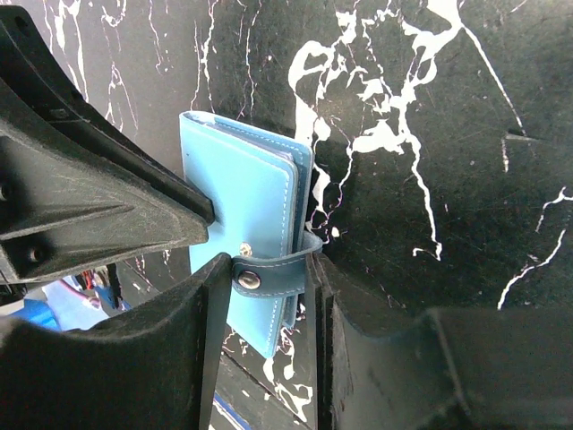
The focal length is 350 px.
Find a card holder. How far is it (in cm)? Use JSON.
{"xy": [253, 170], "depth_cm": 14.0}
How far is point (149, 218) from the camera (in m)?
0.153
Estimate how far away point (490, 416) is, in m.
0.029
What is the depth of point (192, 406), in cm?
7.9
